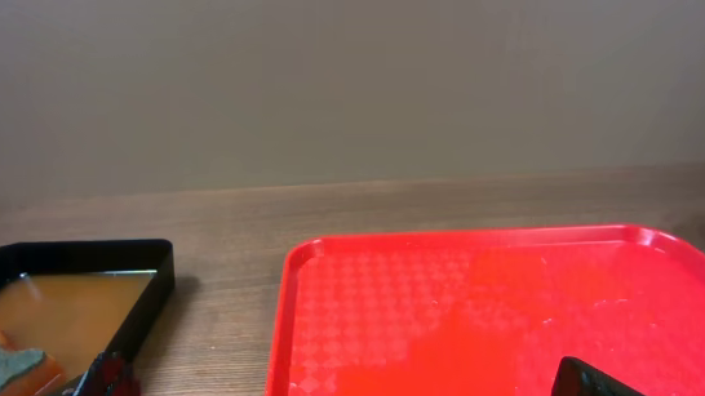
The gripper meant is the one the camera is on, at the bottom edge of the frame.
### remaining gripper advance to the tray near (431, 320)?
Approximately 21.4 centimeters.

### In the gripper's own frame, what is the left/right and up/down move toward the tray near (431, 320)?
You'd move 7.2 centimeters right and 14.9 centimeters down.

